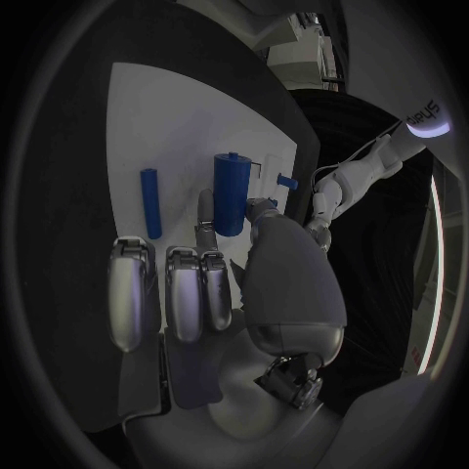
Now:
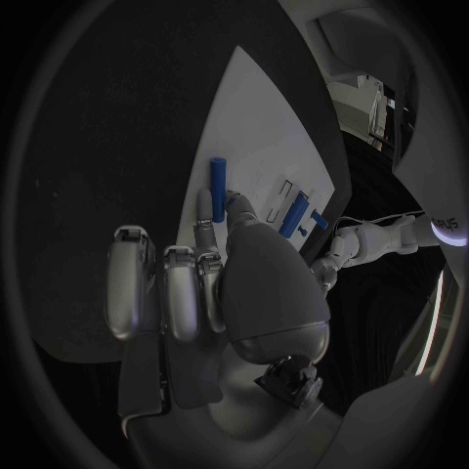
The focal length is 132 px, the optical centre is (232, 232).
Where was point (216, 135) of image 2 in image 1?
[123, 156]
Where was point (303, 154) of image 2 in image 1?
[238, 123]
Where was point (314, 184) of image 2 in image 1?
[267, 149]
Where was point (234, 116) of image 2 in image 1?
[134, 127]
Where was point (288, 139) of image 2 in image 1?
[211, 115]
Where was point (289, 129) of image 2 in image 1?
[208, 104]
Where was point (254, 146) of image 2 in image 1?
[169, 142]
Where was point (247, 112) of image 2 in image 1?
[148, 114]
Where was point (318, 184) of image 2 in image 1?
[272, 147]
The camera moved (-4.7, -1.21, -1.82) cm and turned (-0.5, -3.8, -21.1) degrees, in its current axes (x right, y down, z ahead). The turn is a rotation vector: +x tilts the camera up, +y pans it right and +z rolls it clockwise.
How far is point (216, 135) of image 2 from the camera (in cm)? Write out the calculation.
In image 1: (123, 156)
Lens distortion: too large to triangulate
Estimated depth ≈ 10.3 cm
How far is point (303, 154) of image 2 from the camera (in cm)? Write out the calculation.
In image 1: (238, 123)
Lens distortion: too large to triangulate
Estimated depth ≈ 17.1 cm
